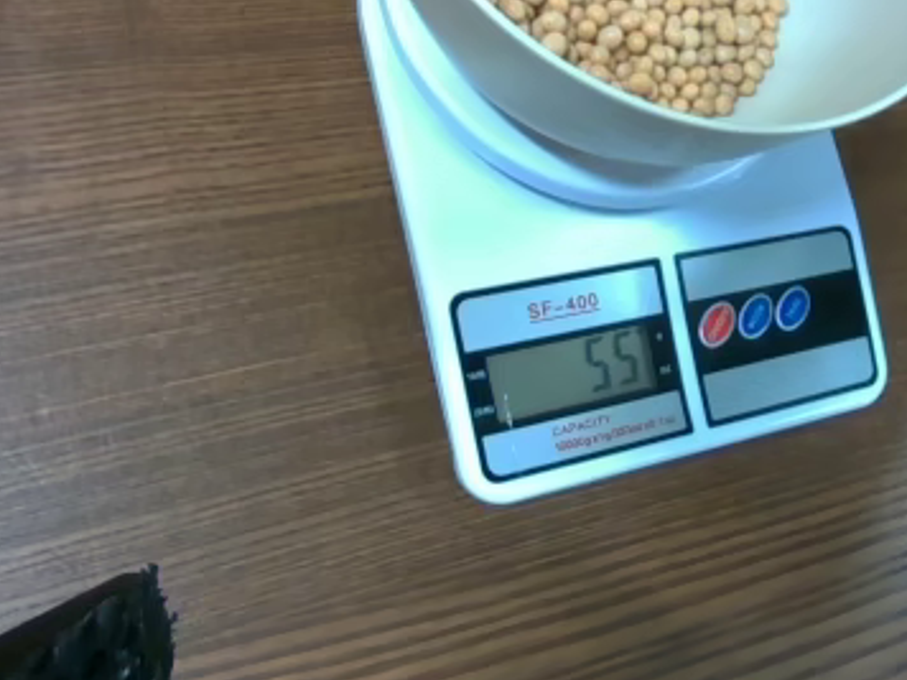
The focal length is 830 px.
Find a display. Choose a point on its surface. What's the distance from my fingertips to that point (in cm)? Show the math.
Where the fingertips would meet: at (564, 625), depth: about 9.5 cm
Display: at (597, 368), depth: about 24.9 cm
Ahead = object depth - fingertip depth = 24.9 - 9.5 = 15.4 cm
Right of the fingertips: about 0.8 cm
Down from the fingertips: about -2.3 cm
Straight-line distance = sqrt(ahead^2 + right^2 + down^2) = sqrt(15.4^2 + 0.8^2 + (-2.3)^2) = 15.6 cm
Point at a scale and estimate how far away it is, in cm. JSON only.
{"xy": [653, 329], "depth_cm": 25.6}
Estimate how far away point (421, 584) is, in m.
0.240
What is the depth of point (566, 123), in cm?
19.8
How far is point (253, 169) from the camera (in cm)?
24.9
